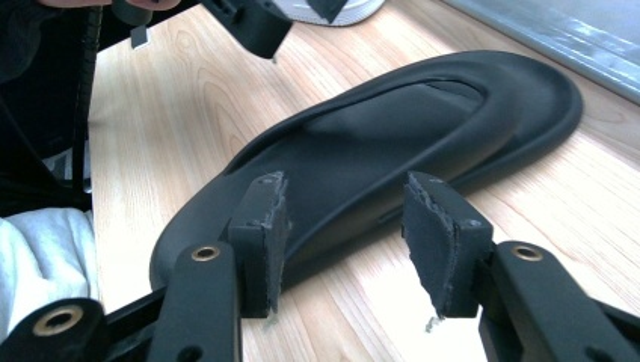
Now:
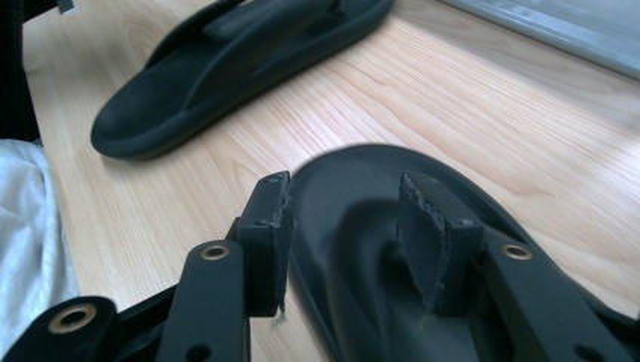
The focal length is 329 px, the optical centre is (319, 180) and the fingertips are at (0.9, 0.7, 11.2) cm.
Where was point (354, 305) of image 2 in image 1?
out of view
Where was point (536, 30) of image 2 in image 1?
out of view
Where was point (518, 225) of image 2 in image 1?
out of view
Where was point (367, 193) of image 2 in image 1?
out of view
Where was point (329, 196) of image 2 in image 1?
out of view
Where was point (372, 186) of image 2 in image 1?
out of view
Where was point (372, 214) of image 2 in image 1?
out of view
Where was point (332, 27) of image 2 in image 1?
[509, 151]
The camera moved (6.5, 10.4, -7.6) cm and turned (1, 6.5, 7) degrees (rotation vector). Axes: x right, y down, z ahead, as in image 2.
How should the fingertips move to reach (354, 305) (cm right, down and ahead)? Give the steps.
Match in image 1: out of view, so can't triangulate
Estimated depth ≈ 15.9 cm
Right of the camera = (x − centre x) × depth / focal length = (354 − 319) × 15.9 / 329 = 1.7 cm
Down from the camera = (y − centre y) × depth / focal length = (305 − 180) × 15.9 / 329 = 6.0 cm
Offset = (right, down, depth) − fingertips = (1.7, 6.0, 15.9) − (0.9, 0.7, 11.2) = (0.8, 5.3, 4.7) cm
If I closed now, would that point be between the fingertips? no
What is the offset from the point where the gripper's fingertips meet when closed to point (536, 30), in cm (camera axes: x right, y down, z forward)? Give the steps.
Match in image 1: out of view, so can't triangulate
Estimated depth ≈ 24.9 cm
Right of the camera ≈ 16.6 cm
Down from the camera ≈ -11.5 cm
Offset = (right, down, depth) − fingertips = (16.6, -11.5, 24.9) − (0.9, 0.7, 11.2) = (15.7, -12.2, 13.7) cm
If I closed now, would that point be between the fingertips? no
